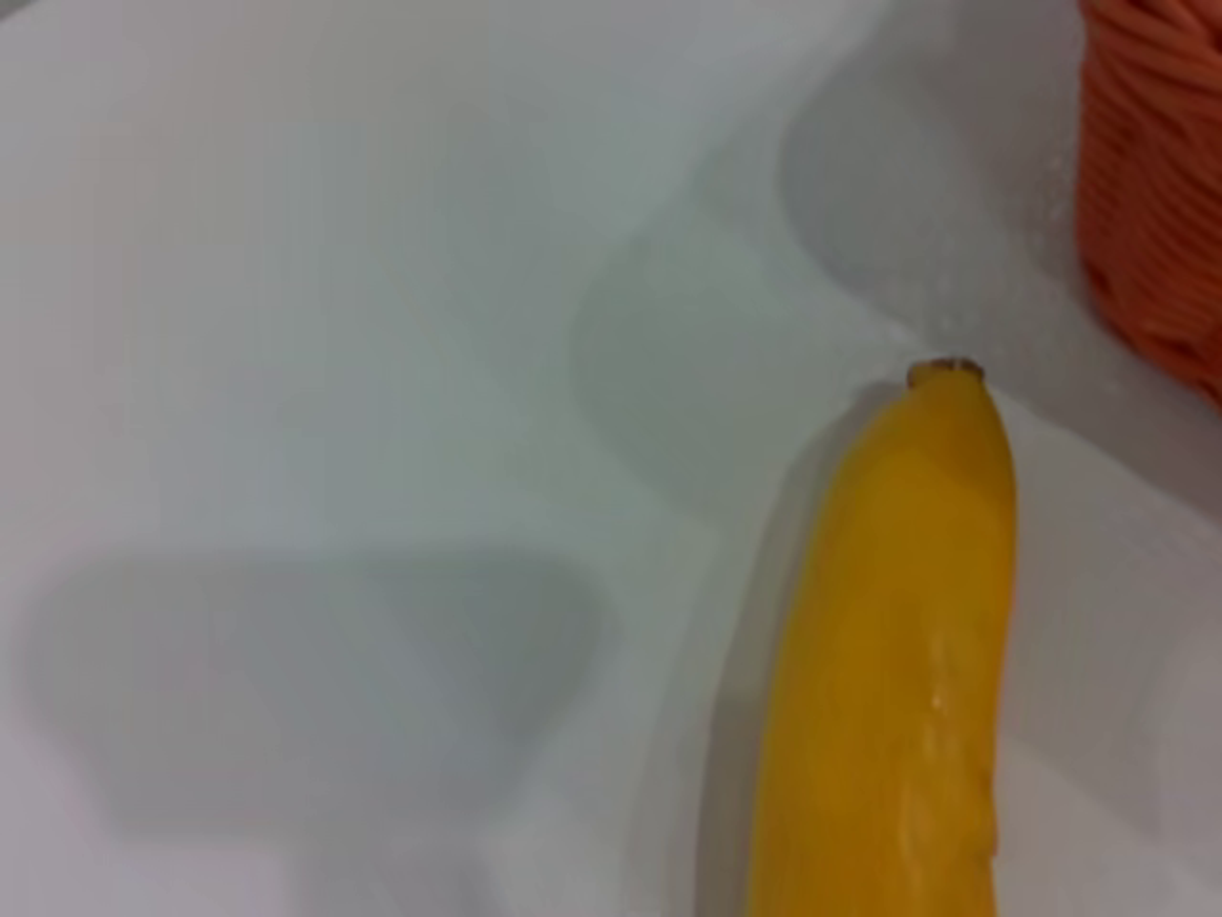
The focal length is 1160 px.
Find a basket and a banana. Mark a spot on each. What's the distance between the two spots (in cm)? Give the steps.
Basket: pixel (1156, 172), depth ≈ 19.1 cm
Banana: pixel (888, 652), depth ≈ 18.8 cm
Gap in the image plane ≈ 8.9 cm
Depth gap = 19.1 - 18.8 = 0.3 cm
Straight-line distance = √(gap in the image plane² + depth gap²) = √(8.9² + 0.3²) = 8.9 cm
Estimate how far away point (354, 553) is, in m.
0.228
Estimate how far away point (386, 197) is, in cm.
26.0
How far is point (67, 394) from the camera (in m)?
0.239
